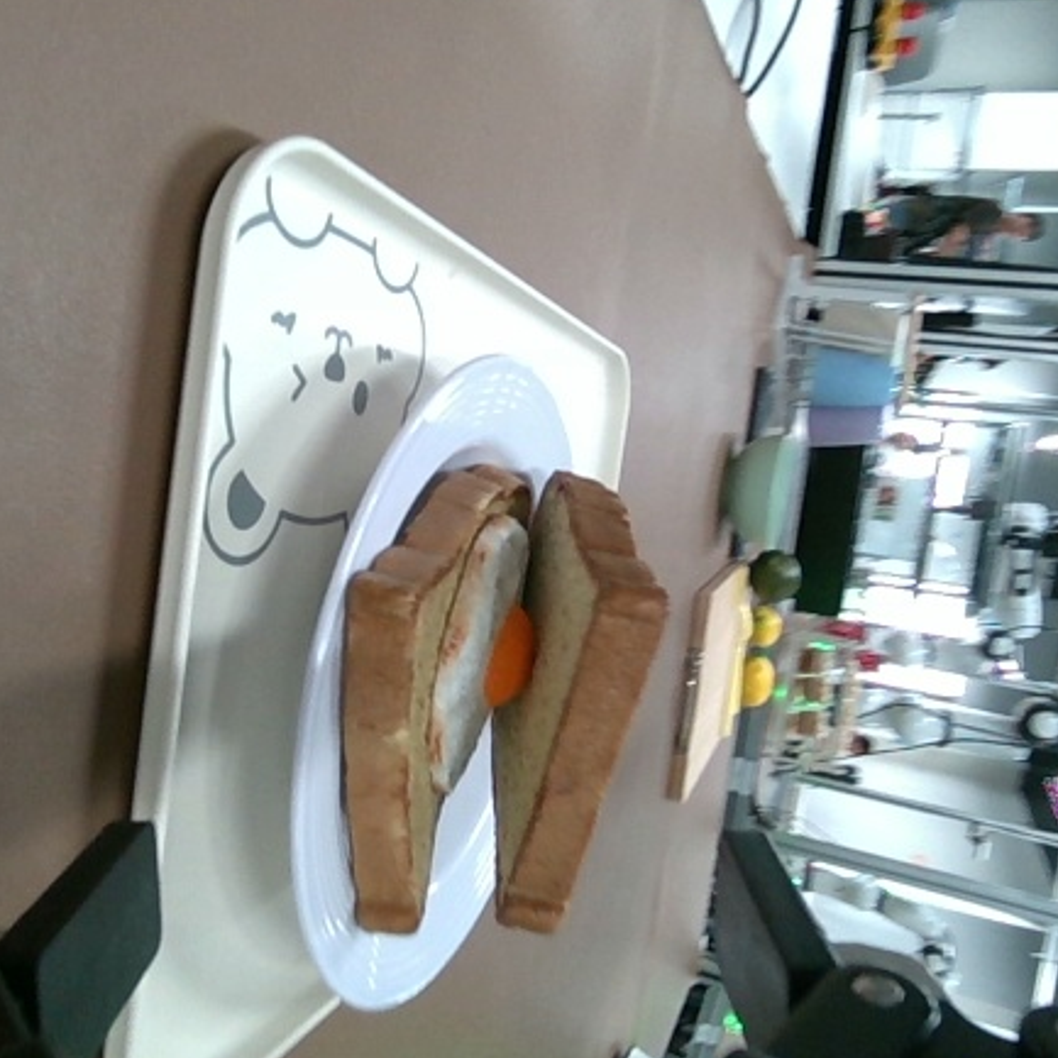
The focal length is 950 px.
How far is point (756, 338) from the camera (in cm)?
111.6
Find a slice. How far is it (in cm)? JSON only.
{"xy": [594, 602], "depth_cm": 25.3}
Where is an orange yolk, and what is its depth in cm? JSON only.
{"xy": [511, 658], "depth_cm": 29.9}
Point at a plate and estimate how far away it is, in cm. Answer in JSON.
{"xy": [497, 414], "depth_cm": 32.1}
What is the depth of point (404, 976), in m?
0.313
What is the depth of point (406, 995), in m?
0.314
